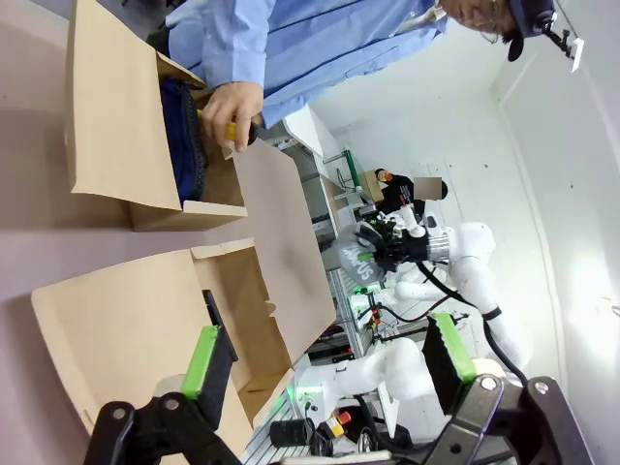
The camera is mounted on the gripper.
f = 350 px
The point at x=459, y=135 lies at roughly 10.7 ft from the camera.
Checking the point at x=79, y=159 against the point at x=307, y=132, the one with less depth is the point at x=79, y=159.
A string stretched from the point at x=307, y=132 to the point at x=469, y=44 would measure 6.3 ft.
The actual distance between the point at x=459, y=135 and the point at x=515, y=180 is close to 2.4 ft.
